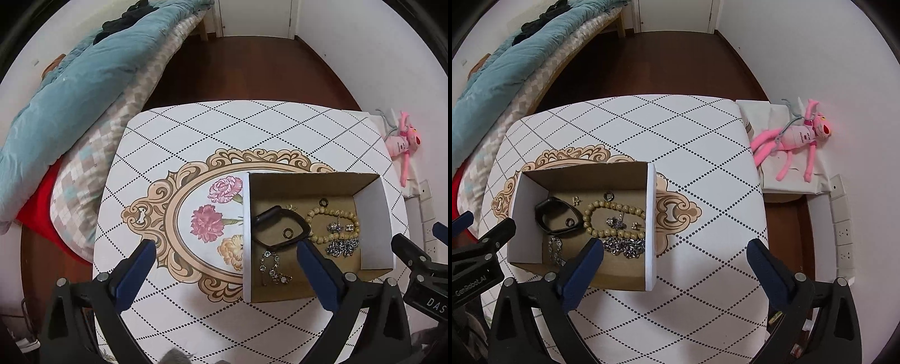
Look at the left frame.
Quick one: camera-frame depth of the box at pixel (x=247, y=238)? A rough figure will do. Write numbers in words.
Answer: one hundred forty millimetres
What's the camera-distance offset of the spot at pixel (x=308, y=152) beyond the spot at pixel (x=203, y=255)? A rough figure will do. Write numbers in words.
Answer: forty-three millimetres
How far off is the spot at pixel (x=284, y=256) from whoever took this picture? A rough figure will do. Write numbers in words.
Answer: one hundred ninety-four millimetres
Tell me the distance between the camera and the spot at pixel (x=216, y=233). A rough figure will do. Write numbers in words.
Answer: two hundred fourteen millimetres
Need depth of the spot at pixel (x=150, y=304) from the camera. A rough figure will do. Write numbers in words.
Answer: one hundred eighty-one millimetres
